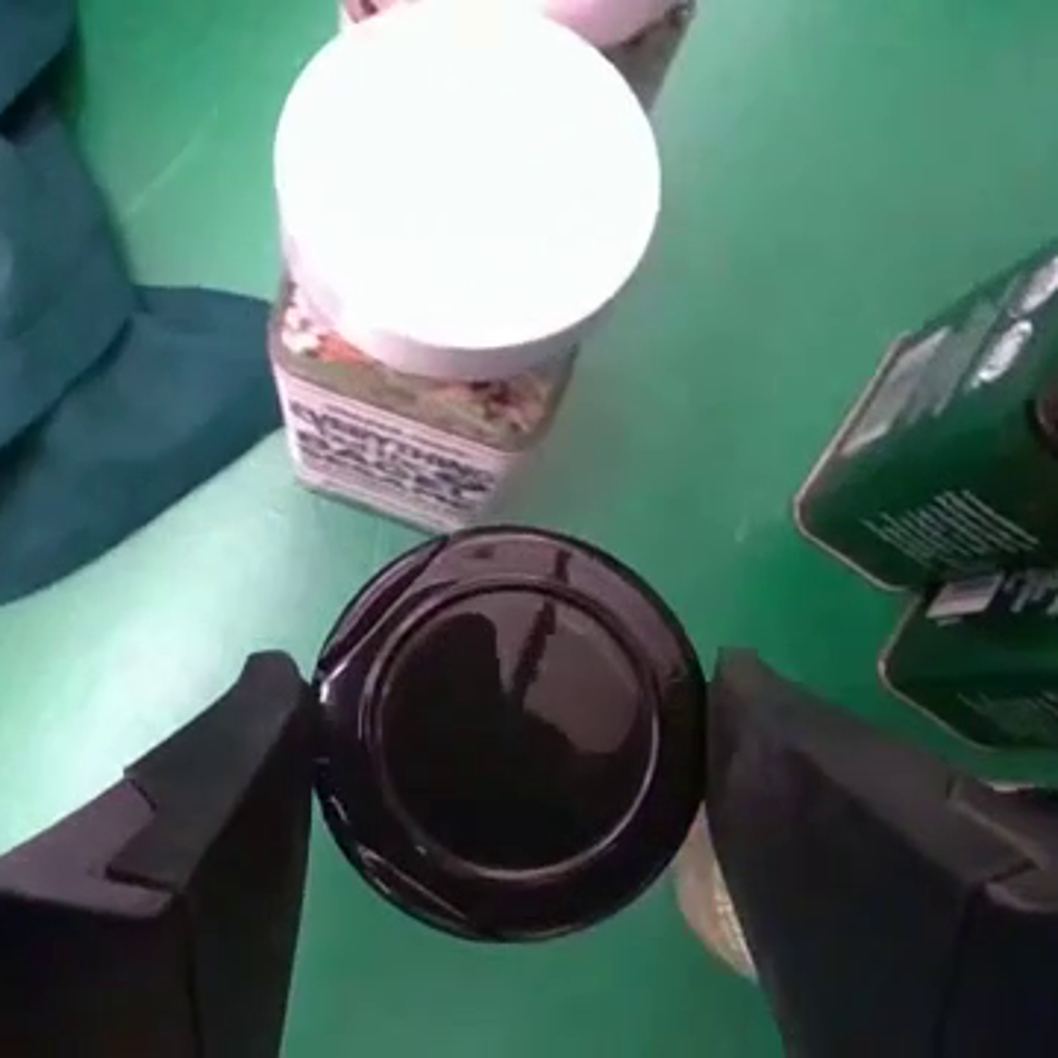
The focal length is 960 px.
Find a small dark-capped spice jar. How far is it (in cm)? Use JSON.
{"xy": [501, 730], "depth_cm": 10.0}
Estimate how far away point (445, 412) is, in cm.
12.9
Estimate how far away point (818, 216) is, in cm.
23.0
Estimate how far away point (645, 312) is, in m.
0.223
